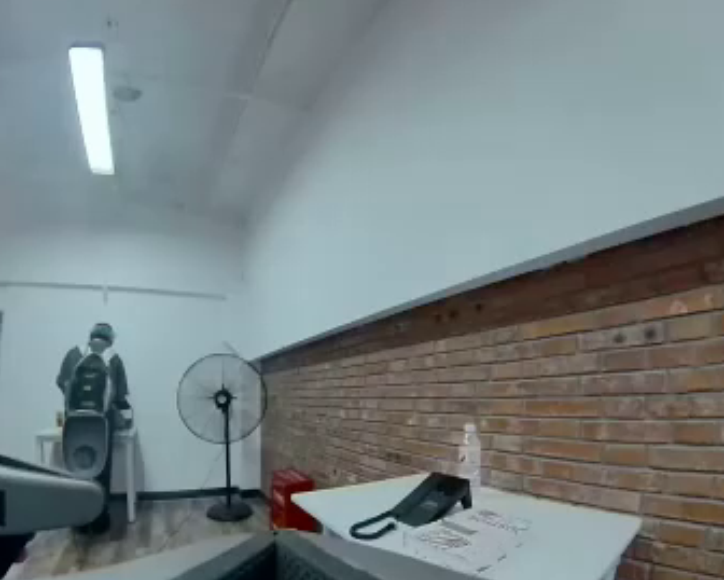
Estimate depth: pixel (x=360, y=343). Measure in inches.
Its depth is about 70.2 inches.
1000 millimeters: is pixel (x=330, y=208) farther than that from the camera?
Yes
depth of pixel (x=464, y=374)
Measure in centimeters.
120.0 centimeters, roughly.
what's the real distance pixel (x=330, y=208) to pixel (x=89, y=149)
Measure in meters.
My estimate is 1.886 meters.
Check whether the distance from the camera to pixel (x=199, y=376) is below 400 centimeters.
Yes
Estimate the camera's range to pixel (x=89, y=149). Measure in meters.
1.901 meters, roughly.
